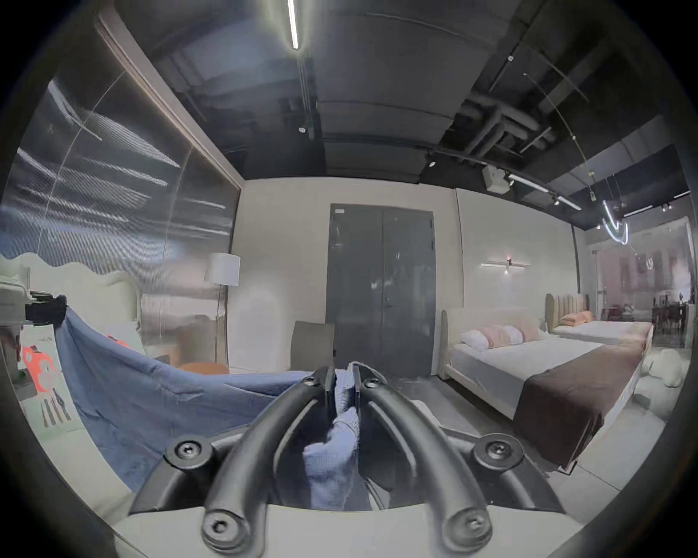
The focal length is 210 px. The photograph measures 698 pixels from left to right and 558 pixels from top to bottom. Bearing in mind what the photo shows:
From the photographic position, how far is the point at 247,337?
2413 millimetres

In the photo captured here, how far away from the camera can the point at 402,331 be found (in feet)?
8.46

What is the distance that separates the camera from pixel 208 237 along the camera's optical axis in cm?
204.6

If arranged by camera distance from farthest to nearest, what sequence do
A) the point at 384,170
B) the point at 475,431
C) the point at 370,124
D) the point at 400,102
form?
the point at 384,170
the point at 370,124
the point at 400,102
the point at 475,431

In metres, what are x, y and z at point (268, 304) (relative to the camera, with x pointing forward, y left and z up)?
(2.487, 1.019, -0.311)

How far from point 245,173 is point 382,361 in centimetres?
341.6

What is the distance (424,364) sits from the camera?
255.9 centimetres

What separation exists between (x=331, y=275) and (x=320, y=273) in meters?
0.14

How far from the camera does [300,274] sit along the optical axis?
2.56 meters

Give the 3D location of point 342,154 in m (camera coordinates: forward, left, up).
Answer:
(2.247, 0.076, 1.548)

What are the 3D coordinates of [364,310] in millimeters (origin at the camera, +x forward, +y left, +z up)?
(2575, -192, -381)

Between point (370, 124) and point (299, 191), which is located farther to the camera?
point (299, 191)

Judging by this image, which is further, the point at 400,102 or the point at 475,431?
the point at 400,102

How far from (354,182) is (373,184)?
0.886ft

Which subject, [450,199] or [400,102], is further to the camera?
[450,199]

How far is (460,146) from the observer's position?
8.577 feet

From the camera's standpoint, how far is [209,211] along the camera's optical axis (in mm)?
2011

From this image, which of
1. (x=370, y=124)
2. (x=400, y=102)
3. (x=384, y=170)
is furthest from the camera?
(x=384, y=170)

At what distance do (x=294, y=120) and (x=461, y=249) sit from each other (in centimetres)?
322.9

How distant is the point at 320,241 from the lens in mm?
2619

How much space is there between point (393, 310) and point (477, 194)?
2.36m

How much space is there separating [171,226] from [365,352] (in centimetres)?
260.2

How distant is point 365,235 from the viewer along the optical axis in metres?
2.66
